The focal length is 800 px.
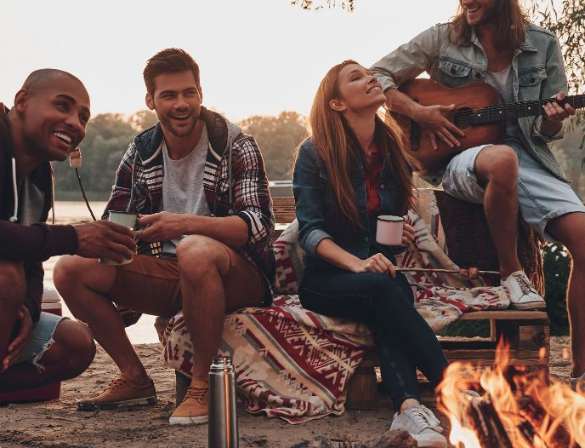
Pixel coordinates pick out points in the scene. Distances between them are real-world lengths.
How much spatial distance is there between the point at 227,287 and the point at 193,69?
118cm

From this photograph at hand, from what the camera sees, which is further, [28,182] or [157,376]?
[157,376]

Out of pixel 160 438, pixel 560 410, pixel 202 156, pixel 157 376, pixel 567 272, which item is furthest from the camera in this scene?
pixel 567 272

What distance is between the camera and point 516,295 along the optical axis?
430cm

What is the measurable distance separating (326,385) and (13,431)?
1519 millimetres

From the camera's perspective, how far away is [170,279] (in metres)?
4.11

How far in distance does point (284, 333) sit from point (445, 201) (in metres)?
1.38

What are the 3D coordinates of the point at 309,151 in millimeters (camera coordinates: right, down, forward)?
(92, -384, 4238)

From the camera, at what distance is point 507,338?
430 cm

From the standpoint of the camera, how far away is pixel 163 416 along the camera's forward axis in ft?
13.2

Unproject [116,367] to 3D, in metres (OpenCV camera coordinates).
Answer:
(-1.22, 0.99, 5.51)

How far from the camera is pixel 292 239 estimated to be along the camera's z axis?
4.53 meters

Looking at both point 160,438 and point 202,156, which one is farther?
point 202,156

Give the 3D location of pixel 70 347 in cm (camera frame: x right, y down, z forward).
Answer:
(-90, 50, 323)

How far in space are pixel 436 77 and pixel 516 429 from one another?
2.93 meters

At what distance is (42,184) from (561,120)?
9.50 feet

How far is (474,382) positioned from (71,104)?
2453mm

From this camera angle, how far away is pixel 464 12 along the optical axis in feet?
15.9

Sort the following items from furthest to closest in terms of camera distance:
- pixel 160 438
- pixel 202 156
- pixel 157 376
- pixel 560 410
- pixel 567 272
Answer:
pixel 567 272 > pixel 157 376 > pixel 202 156 > pixel 160 438 > pixel 560 410

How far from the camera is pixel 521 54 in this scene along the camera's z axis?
189 inches

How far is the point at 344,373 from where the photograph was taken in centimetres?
403

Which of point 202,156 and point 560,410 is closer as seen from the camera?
point 560,410

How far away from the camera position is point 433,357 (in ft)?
12.1
